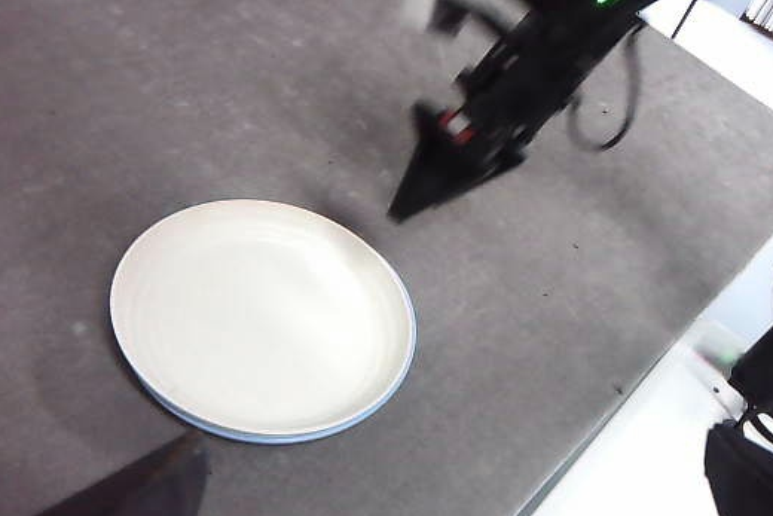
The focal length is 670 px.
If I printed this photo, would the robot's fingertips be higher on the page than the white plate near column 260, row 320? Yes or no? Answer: No.
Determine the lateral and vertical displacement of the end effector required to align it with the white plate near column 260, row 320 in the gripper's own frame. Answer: The alignment correction needed for the white plate near column 260, row 320 in the gripper frame is 144mm left and 124mm down.
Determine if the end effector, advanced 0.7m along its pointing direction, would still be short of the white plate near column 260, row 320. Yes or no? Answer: No
